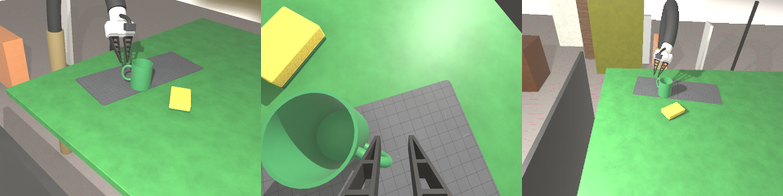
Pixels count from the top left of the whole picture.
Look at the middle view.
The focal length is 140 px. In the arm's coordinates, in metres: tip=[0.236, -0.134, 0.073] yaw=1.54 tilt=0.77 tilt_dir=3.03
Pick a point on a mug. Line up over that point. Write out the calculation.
Mug: at (313, 139)
Where the gripper would land, going straight down: (389, 138)
Gap right in the picture ≈ -0.103 m
Gap up in the picture ≈ 0.001 m
Picture right, in the arm's axes = (cos(yaw), sin(yaw)) = (cos(1.54), sin(1.54)) = (0.031, 1.000)
Picture up, in the arm's axes = (-sin(yaw), cos(yaw)) = (-1.000, 0.031)
Move = gap right * picture right + gap up * picture up = -0.103 * (0.031, 1.000) + 0.001 * (-1.000, 0.031) = (-0.004, -0.103) m
New position = tip + move = (0.236, -0.134) + (-0.004, -0.103) = (0.232, -0.237) m
Length of the move = sqrt((-0.004)^2 + (-0.103)^2) = 0.103 m
Lined up already (within 0.02 m)? 0.103 >= 0.02, so no
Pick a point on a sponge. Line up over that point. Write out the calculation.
Sponge: at (287, 46)
Where the gripper would land, going straight down: (389, 138)
Gap right in the picture ≈ -0.148 m
Gap up in the picture ≈ 0.134 m
Picture right, in the arm's axes = (cos(yaw), sin(yaw)) = (cos(1.54), sin(1.54)) = (0.031, 1.000)
Picture up, in the arm's axes = (-sin(yaw), cos(yaw)) = (-1.000, 0.031)
Move = gap right * picture right + gap up * picture up = -0.148 * (0.031, 1.000) + 0.134 * (-1.000, 0.031) = (-0.139, -0.144) m
New position = tip + move = (0.236, -0.134) + (-0.139, -0.144) = (0.097, -0.278) m
Length of the move = sqrt((-0.139)^2 + (-0.144)^2) = 0.200 m
Lined up already (within 0.02 m)? 0.200 >= 0.02, so no
